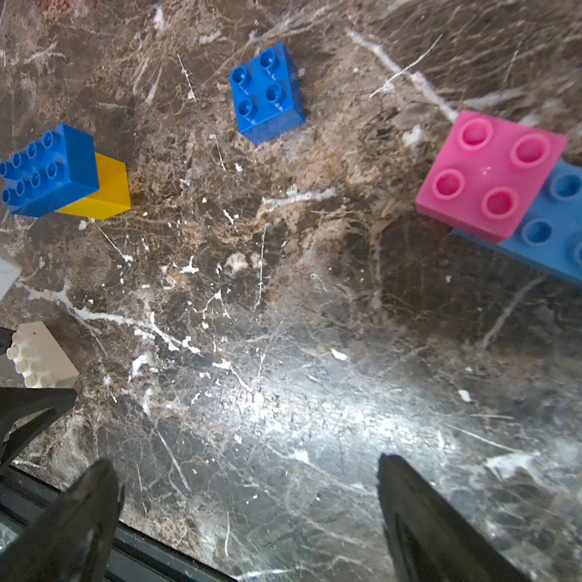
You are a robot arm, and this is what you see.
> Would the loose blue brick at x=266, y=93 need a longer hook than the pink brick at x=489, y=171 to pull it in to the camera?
Yes.
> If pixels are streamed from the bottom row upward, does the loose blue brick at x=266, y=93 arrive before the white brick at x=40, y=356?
No.
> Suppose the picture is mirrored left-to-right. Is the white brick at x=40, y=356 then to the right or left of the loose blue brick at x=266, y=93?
Right.
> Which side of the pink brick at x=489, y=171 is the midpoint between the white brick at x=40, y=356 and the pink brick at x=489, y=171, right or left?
Left.
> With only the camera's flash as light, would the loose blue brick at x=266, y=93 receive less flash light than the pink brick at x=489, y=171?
Yes.
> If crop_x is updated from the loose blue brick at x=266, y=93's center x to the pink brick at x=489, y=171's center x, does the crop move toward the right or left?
Right.
